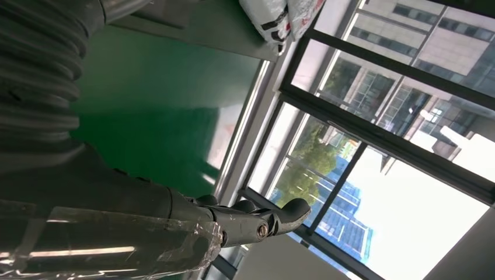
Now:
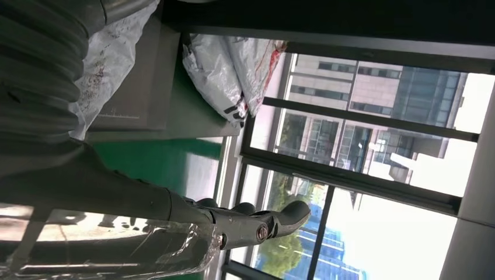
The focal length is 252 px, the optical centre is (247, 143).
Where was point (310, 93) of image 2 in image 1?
[373, 41]
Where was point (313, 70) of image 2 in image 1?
[385, 12]
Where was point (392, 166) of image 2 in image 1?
[439, 140]
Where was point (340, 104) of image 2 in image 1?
[404, 59]
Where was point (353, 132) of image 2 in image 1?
[408, 95]
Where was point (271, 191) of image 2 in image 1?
[301, 135]
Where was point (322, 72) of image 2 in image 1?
[396, 16]
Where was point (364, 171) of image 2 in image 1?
[406, 137]
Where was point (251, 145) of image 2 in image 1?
[293, 83]
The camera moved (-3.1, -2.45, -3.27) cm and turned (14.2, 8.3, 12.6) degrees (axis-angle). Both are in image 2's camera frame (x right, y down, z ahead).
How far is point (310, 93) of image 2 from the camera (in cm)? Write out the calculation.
In image 1: (373, 41)
Lens distortion: small
Without the rotation = (373, 41) rotated by (-14.2, -8.3, -12.6) degrees = (308, 93)
Shift in x = 308 - 310 = -2 px, too small to triangulate
Depth by eye ≈ 244.2 cm
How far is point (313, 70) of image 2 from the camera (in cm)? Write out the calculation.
In image 1: (385, 12)
Lens distortion: small
Without the rotation = (385, 12) rotated by (-14.2, -8.3, -12.6) degrees = (310, 69)
Shift in x = 310 - 313 = -3 px, too small to triangulate
Depth by eye ≈ 244.2 cm
